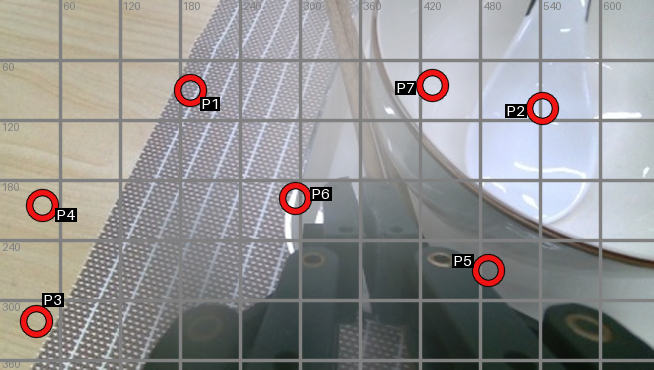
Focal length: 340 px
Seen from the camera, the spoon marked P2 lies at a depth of 4.4 inches.
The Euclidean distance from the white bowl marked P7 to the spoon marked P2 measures 1.5 inches.
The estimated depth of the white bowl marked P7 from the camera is 5.1 inches.
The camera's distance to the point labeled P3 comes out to 5.1 inches.
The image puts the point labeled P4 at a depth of 5.7 inches.
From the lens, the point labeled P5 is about 4.4 inches away.
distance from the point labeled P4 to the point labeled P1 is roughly 3.2 inches
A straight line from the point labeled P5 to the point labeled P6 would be 3.0 inches long.
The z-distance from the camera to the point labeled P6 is 5.6 inches.
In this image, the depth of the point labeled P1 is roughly 6.5 inches.
